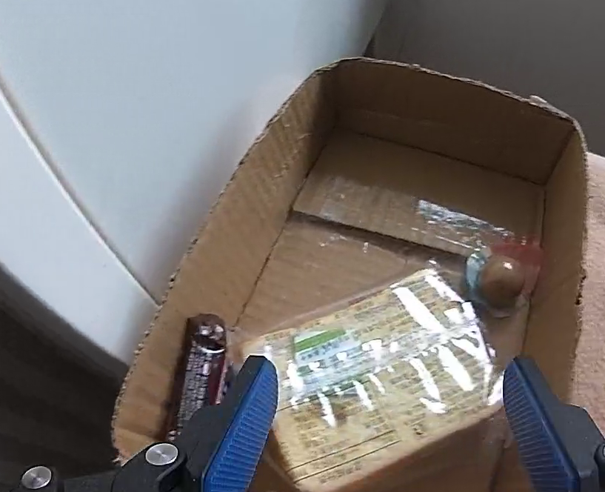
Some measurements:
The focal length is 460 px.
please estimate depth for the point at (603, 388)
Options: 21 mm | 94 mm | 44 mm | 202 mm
202 mm
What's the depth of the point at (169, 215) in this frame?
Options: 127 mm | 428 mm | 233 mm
233 mm
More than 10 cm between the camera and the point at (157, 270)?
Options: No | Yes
Yes
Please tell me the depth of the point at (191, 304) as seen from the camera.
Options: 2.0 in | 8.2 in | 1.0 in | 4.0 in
8.2 in
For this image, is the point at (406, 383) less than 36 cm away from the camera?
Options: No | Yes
Yes
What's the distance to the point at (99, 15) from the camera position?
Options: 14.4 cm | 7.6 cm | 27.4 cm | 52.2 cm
14.4 cm
